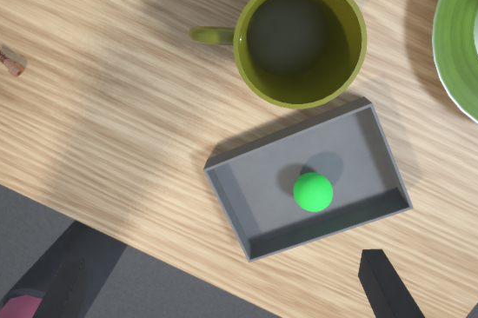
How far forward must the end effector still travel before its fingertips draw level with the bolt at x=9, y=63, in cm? ~24 centimetres.
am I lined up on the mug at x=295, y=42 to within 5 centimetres No.
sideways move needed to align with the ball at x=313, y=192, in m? Right 0.08 metres.
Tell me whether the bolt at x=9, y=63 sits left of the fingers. Yes.
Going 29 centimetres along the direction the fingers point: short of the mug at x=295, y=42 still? No.
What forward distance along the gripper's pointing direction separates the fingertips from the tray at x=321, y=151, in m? ~0.19 metres.
